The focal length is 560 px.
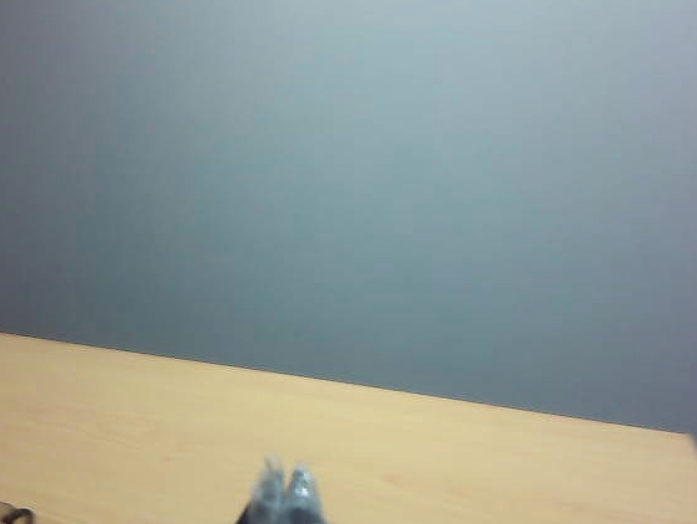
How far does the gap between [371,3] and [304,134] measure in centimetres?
28.9

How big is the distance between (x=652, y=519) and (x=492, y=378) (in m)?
0.668

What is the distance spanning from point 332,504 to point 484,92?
0.763 m

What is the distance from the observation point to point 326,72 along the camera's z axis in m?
1.131

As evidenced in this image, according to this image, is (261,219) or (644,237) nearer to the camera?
(644,237)

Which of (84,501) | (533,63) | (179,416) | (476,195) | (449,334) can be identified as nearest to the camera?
(84,501)

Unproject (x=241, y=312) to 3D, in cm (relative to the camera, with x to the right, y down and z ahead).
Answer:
(-27.2, 12.7, 142.5)

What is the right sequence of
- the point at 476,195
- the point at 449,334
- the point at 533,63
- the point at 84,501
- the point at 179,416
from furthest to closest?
the point at 449,334 > the point at 476,195 > the point at 533,63 > the point at 179,416 > the point at 84,501

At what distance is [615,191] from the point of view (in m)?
1.025

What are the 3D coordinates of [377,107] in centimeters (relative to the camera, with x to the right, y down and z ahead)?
(5.7, -30.5, 111.4)

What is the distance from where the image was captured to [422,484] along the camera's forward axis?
0.620 meters

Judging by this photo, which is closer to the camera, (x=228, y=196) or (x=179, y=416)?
(x=179, y=416)

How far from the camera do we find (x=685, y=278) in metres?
1.045

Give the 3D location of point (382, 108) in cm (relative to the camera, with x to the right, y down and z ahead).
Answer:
(6.7, -30.1, 111.0)

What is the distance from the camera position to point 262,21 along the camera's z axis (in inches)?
45.47

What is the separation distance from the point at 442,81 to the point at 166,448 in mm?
780

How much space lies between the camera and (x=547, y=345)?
46.19 inches

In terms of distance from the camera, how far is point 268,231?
1.313 m

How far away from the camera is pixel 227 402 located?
774mm

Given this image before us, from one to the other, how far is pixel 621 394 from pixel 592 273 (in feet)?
0.908

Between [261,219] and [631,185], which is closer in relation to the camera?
[631,185]

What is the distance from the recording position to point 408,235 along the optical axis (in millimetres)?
1183

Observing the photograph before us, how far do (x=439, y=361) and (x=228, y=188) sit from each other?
63.1 centimetres
